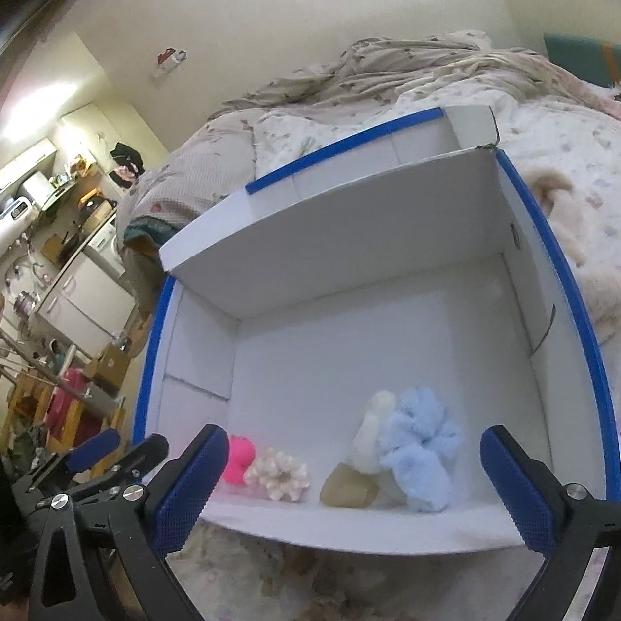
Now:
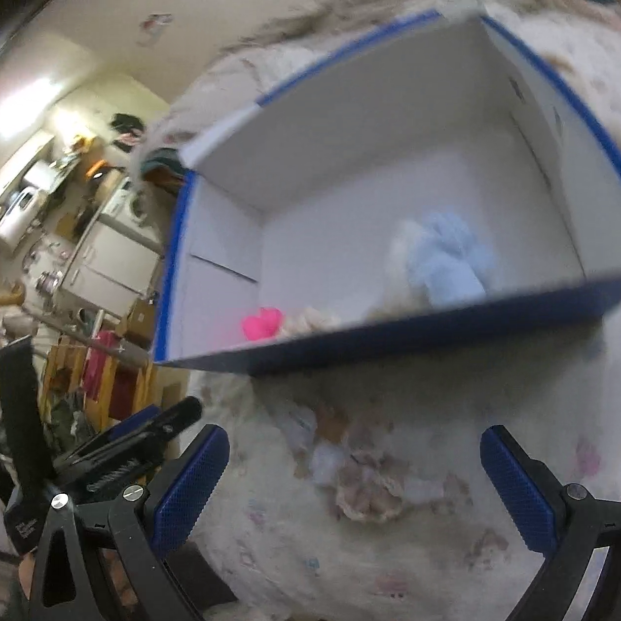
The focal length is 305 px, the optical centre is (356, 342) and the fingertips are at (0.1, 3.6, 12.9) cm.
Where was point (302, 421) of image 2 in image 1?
[269, 553]
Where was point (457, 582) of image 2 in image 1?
out of view
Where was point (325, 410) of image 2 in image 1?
[292, 549]
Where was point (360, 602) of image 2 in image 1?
out of view
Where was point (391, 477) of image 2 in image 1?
[350, 619]
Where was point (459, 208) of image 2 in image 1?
[435, 369]
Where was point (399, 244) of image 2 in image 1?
[372, 417]
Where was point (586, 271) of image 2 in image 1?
[552, 448]
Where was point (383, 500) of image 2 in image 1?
out of view
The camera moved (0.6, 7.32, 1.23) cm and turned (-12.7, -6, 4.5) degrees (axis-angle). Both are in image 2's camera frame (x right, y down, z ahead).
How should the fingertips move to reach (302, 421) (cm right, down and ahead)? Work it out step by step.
Same point in image 1: (269, 553)
Lens distortion: too large to triangulate
Estimated depth ≈ 23.8 cm
Right of the camera ≈ -4.4 cm
Down from the camera ≈ 6.4 cm
Offset = (right, down, depth) − fingertips = (-4.4, 6.4, 23.8) − (0.1, 3.6, 12.9) = (-4.5, 2.8, 10.9) cm
If I closed now, would that point be between the fingertips? no
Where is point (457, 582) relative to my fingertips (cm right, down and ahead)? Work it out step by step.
Same point in image 1: out of view, so can't triangulate
Estimated depth ≈ 14.4 cm
Right of the camera ≈ 6.6 cm
Down from the camera ≈ 15.6 cm
Offset = (right, down, depth) − fingertips = (6.6, 15.6, 14.4) − (0.1, 3.6, 12.9) = (6.5, 12.0, 1.5) cm
If I closed now, would that point be between the fingertips? no
